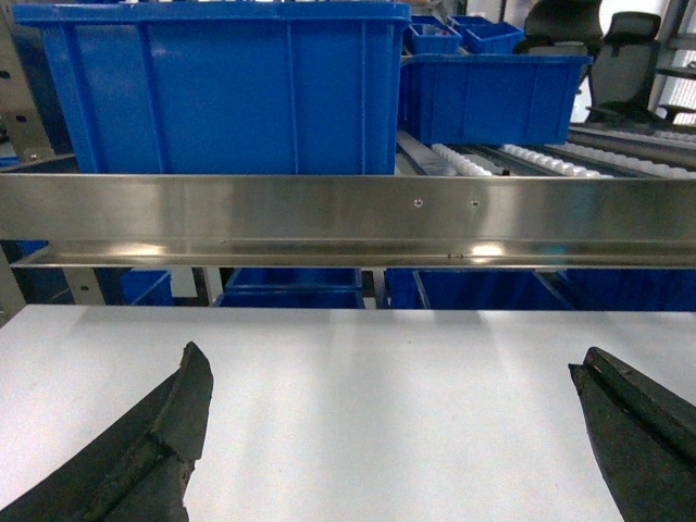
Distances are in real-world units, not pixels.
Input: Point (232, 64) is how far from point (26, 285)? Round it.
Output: Approx. 48 cm
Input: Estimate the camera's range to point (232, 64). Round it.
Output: Approx. 40 cm
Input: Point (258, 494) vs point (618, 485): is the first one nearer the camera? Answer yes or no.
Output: No
